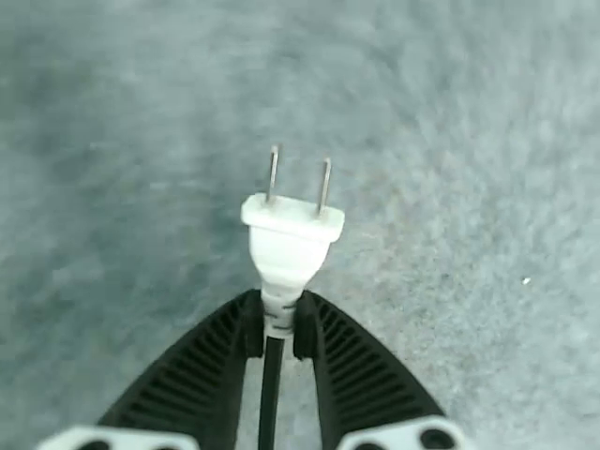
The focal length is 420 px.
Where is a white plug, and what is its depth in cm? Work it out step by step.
Pixel: (292, 232)
Opposite edges: (242, 220), (323, 259)
Apparent span = √((323 - 242)² + (259 - 220)²) = 90 px
Real span ≈ 2.4 cm
Depth = focal length · real span / apparent span = 420 · 2.4 / 90 = 11.2 cm
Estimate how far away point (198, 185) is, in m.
0.148
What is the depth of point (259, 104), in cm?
14.1
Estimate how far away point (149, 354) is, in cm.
16.7
